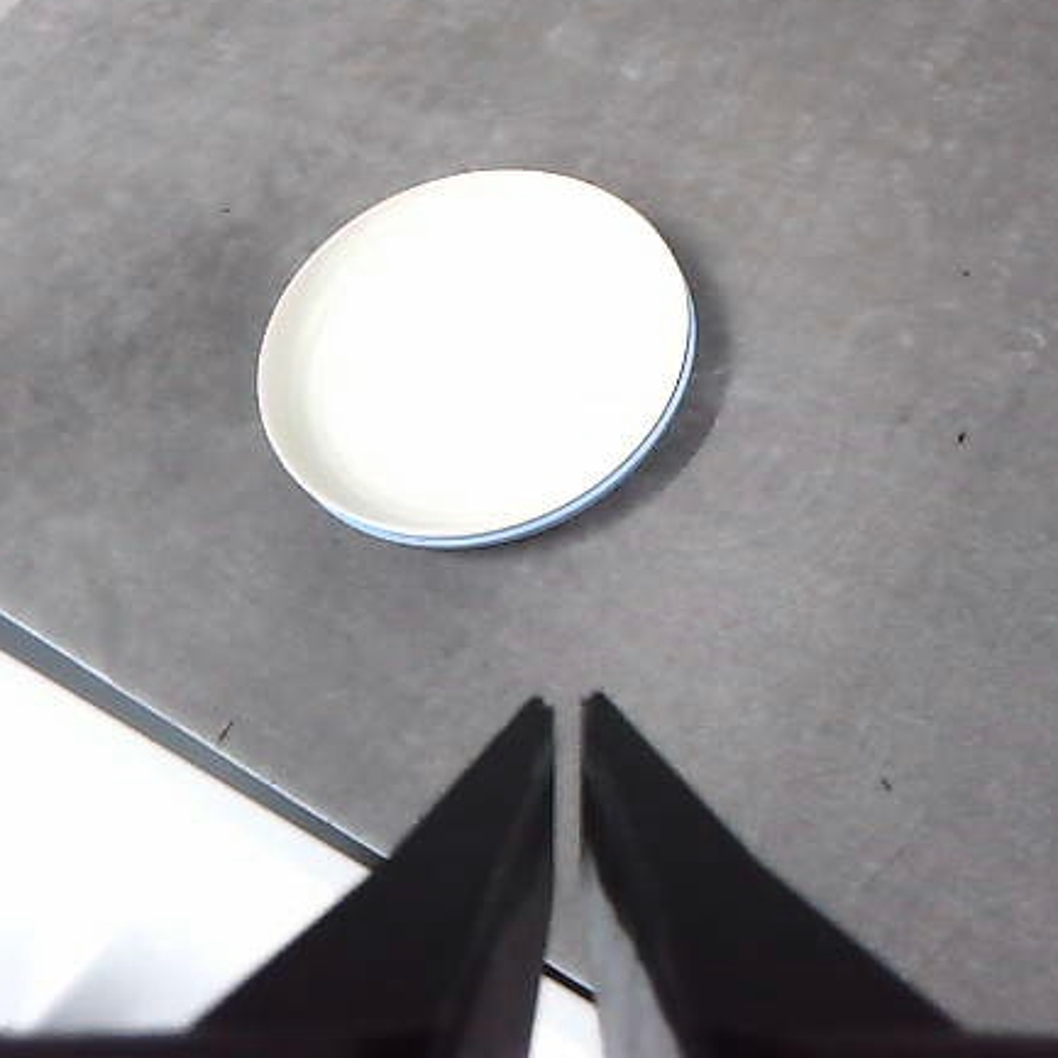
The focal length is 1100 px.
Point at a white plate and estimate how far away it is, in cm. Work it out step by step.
Position in the image: (475, 353)
Opposite edges: (295, 480), (661, 236)
Size in pixels = sqrt((661 - 295)^2 + (480 - 236)^2) = 440 px
Physical size ≈ 19.9 cm
Depth = focal length * physical size / size in pixels = 1100 * 19.9 / 440 = 49.8 cm
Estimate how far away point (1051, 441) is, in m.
0.441
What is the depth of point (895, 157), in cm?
53.9
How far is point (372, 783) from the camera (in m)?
0.437
